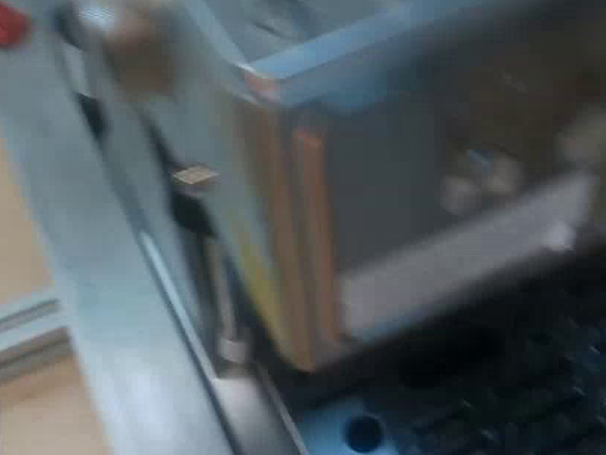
Comparing pixel (8, 30) and pixel (353, 314), the more distant object is pixel (8, 30).
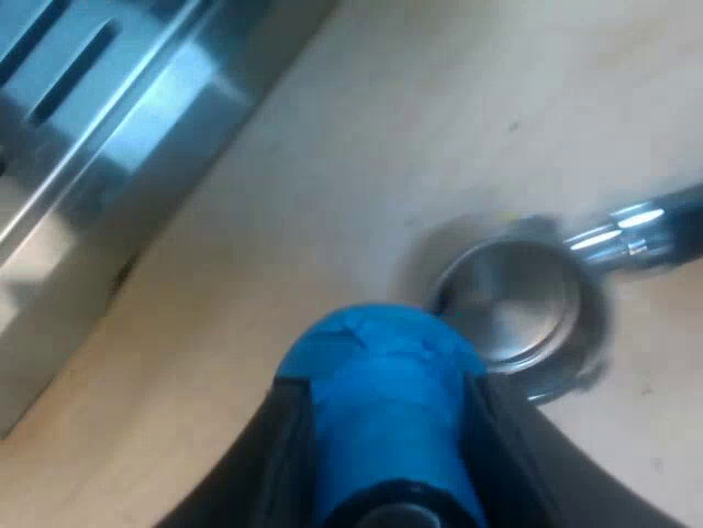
Comparing the blue tamper at pixel (379, 374) and pixel (256, 92), the more distant object is pixel (256, 92).
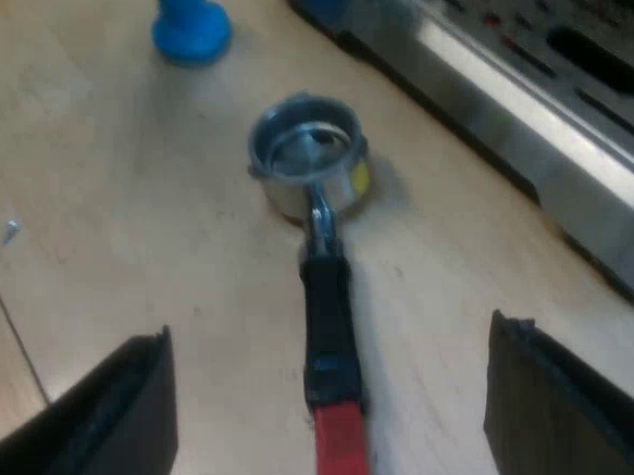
Comparing the espresso machine at pixel (536, 99) and pixel (17, 280), the more distant object is pixel (17, 280).
